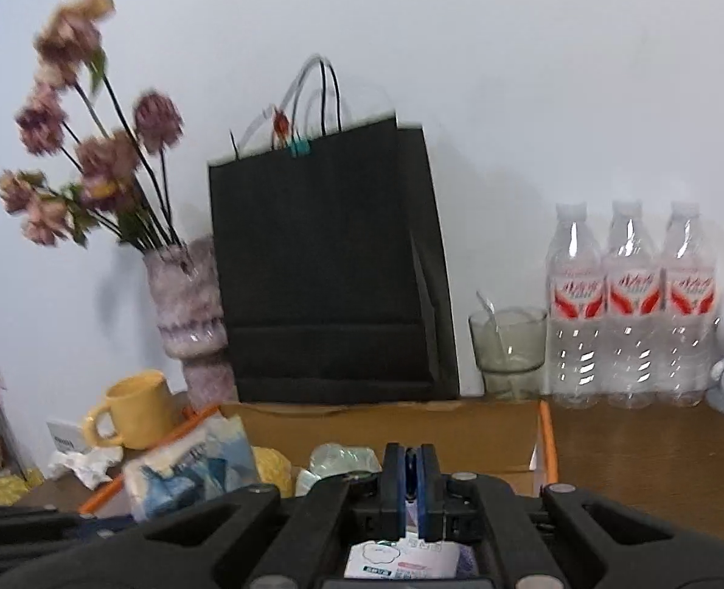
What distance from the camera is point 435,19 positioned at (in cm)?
46.0

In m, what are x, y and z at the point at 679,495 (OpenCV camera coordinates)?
(0.254, 0.156, 0.271)

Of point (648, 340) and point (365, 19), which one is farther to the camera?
point (365, 19)

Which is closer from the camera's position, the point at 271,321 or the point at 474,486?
the point at 474,486

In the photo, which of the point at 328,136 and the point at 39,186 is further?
the point at 39,186

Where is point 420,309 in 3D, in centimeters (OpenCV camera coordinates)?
(5.5, 1.4, 42.4)

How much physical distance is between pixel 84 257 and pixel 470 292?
2.557ft

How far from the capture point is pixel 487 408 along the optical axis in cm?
35.5

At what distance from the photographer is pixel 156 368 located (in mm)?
791

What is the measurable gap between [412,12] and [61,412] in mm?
1251

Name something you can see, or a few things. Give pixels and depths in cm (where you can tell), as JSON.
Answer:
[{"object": "box", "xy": [548, 438], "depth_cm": 28.0}, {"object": "glass cup", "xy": [508, 347]}, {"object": "tissue pack", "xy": [189, 475], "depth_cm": 18.5}]

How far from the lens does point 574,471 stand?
34.5cm

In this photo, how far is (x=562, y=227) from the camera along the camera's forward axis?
0.435m

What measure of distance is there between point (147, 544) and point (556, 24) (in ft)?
1.804

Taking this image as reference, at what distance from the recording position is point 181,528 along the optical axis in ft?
0.230

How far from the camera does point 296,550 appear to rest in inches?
2.45

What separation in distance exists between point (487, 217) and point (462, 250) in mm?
49

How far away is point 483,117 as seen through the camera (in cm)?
47.1
